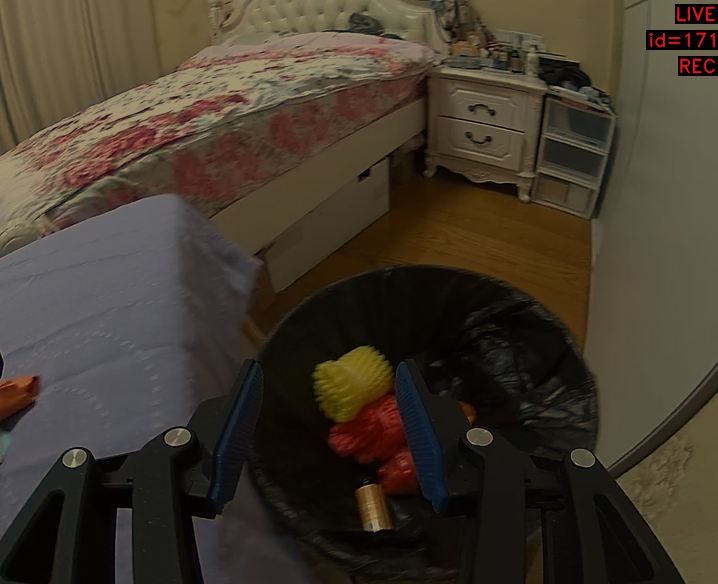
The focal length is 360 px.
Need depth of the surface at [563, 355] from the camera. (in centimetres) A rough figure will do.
approximately 26 centimeters

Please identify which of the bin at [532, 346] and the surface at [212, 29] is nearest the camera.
the bin at [532, 346]

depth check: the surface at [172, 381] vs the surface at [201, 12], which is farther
the surface at [201, 12]

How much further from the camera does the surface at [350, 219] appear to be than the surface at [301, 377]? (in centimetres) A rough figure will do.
approximately 98 centimeters

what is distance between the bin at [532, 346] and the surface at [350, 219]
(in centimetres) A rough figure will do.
approximately 105 centimeters

